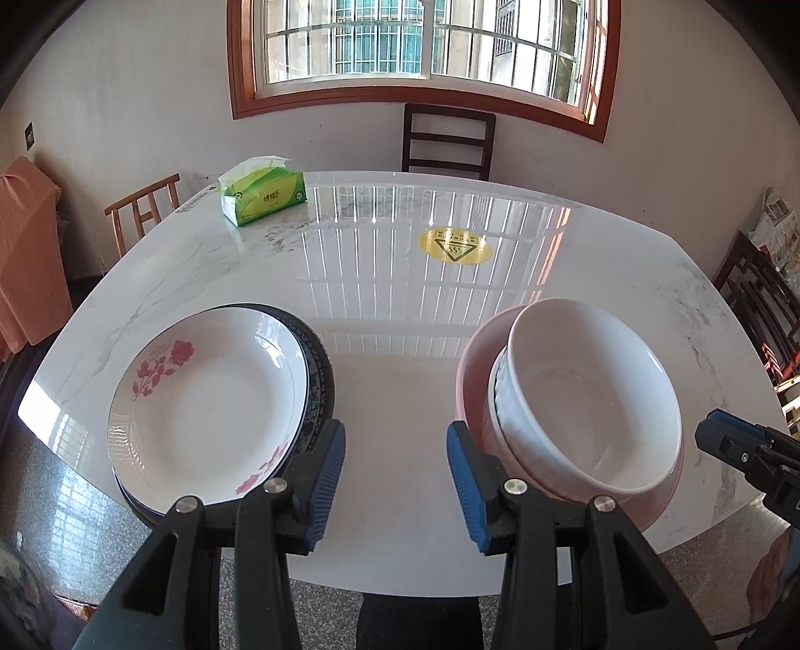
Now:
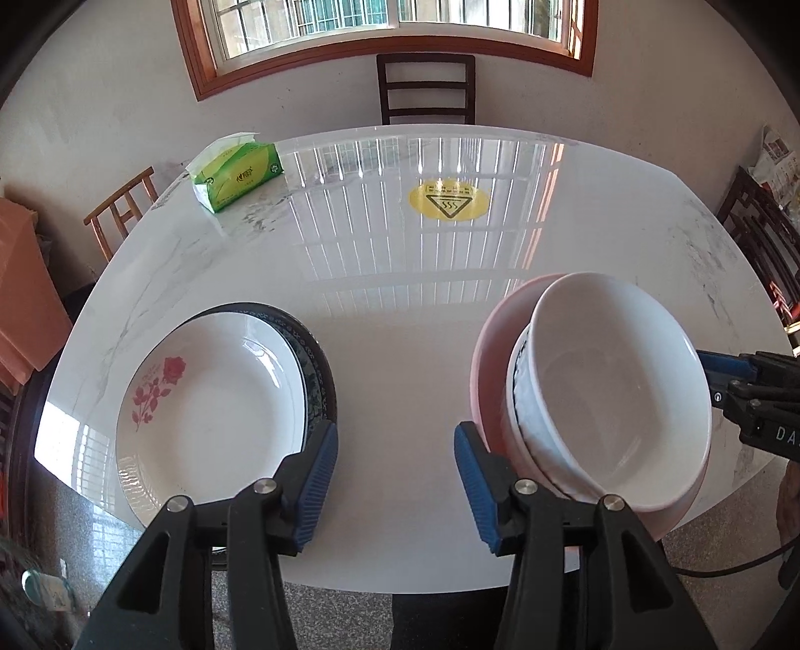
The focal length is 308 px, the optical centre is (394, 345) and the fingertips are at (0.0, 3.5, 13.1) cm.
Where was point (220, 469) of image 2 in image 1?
[214, 445]
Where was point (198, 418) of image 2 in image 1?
[199, 399]
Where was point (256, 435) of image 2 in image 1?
[252, 418]
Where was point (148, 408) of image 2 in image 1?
[150, 383]
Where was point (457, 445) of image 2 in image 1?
[449, 444]
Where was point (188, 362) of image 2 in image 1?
[197, 348]
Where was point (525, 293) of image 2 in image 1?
[510, 315]
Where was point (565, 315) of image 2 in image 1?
[544, 333]
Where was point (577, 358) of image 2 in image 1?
[554, 375]
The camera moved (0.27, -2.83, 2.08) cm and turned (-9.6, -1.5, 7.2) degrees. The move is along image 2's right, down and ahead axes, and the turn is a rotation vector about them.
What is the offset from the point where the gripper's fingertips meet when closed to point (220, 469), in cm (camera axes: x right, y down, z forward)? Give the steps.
Match in image 1: (214, 445)
Lens distortion: large, but it mostly cancels out here
Corrected for the turn = (214, 445) rotated by (9.6, 1.5, -7.2) degrees = (242, 409)
Shift in y = 409 - 469 = -60 px
Pixels from centre = 409 - 345 = 64 px
Depth = (focal length * move down - pixels from centre * move ahead) / shift = (308 * (-2.83) - 64 * 2.08) / (-60) = (-871.64 - 133.12) / (-60) = -1004.76 / (-60) = 16.7 cm
Right of the camera: about -11.5 cm
Down from the camera: about 8.1 cm
From the fingertips = (right, down, depth) - fingertips = (-11.5, 8.1, 16.7) - (0.0, 3.5, 13.1) = (-11.5, 4.6, 3.6) cm
Between the fingers? no
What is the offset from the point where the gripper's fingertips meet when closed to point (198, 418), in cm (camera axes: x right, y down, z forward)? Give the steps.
Match in image 1: (199, 399)
Lens distortion: large, but it mostly cancels out here
Corrected for the turn = (199, 399) rotated by (9.6, 1.5, -7.2) degrees = (219, 369)
Shift in y = 369 - 418 = -49 px
Pixels from centre = 369 - 345 = 24 px
Depth = (focal length * move down - pixels from centre * move ahead) / shift = (308 * (-2.83) - 24 * 2.08) / (-49) = (-871.64 - 49.92) / (-49) = -921.56 / (-49) = 18.8 cm
Right of the camera: about -14.3 cm
Down from the camera: about 5.3 cm
From the fingertips = (right, down, depth) - fingertips = (-14.3, 5.3, 18.8) - (0.0, 3.5, 13.1) = (-14.3, 1.8, 5.7) cm
Between the fingers? no
